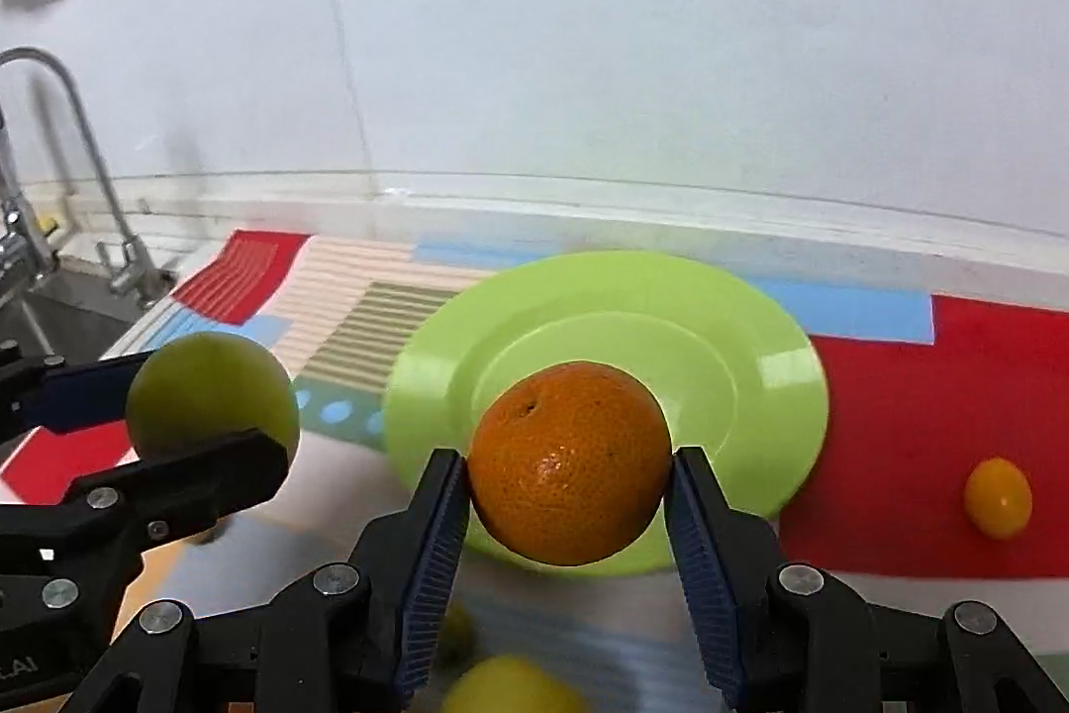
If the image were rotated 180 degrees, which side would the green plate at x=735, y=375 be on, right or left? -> Left.
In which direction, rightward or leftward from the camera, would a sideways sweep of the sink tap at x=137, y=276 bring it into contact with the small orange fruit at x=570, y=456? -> Rightward.
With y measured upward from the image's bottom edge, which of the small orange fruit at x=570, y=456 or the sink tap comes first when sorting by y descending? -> The sink tap.
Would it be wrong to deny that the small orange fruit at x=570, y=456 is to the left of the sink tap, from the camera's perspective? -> No.
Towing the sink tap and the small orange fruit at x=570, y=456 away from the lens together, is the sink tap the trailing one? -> No.
